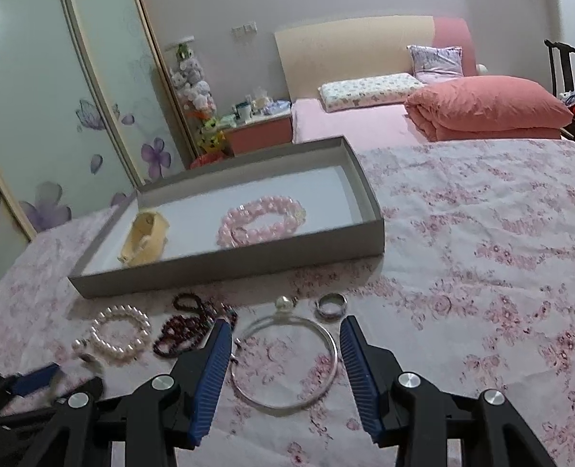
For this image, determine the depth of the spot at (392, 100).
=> 155 cm
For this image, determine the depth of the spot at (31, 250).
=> 47 cm
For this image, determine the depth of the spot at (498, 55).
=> 162 cm
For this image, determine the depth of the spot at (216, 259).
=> 23 cm
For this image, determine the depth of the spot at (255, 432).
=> 14 cm
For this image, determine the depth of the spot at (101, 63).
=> 121 cm
